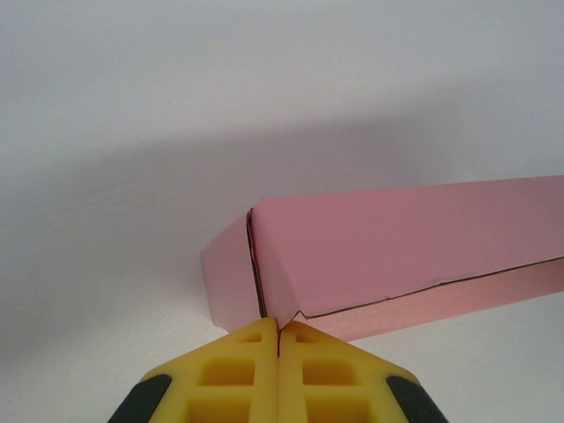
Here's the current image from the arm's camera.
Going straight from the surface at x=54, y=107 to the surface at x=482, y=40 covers 37 cm.
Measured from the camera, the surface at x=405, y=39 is 29 cm away.
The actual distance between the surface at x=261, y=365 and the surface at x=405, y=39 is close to 31 cm.
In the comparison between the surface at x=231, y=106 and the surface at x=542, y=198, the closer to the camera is the surface at x=542, y=198.
